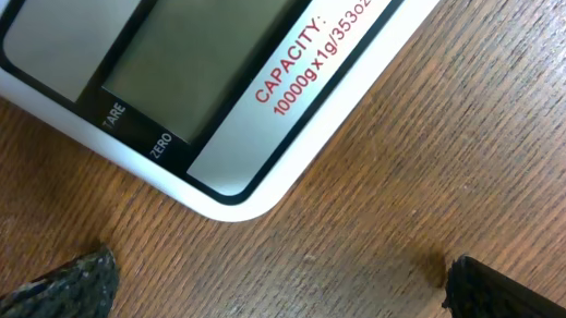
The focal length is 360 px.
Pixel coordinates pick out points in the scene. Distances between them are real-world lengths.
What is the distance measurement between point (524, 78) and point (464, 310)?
6.2cm

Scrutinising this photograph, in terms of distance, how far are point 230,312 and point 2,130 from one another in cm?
7.8

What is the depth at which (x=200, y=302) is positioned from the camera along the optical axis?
0.10m

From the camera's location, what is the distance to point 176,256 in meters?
0.10

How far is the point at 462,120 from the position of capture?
0.09 m

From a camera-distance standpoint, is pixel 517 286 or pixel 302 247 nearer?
pixel 517 286

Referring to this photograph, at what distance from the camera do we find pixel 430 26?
0.08m

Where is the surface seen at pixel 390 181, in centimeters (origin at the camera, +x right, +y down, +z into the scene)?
(2.9, 0.6, 9.4)

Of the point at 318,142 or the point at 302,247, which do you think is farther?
the point at 302,247

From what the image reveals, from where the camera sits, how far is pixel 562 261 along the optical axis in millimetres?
100

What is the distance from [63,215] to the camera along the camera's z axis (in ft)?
0.32

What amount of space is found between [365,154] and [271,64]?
37mm

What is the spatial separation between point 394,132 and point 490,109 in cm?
2.5

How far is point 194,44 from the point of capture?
67mm

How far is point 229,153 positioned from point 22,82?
4.1cm

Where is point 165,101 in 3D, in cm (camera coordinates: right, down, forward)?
(-2.3, -1.1, 7.0)

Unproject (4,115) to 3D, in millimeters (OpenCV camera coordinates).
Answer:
(-70, -11, 90)

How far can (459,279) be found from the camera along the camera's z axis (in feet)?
0.31

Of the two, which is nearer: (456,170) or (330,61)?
(330,61)

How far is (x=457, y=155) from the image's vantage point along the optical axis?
0.302 ft

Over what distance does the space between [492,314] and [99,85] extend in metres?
0.10
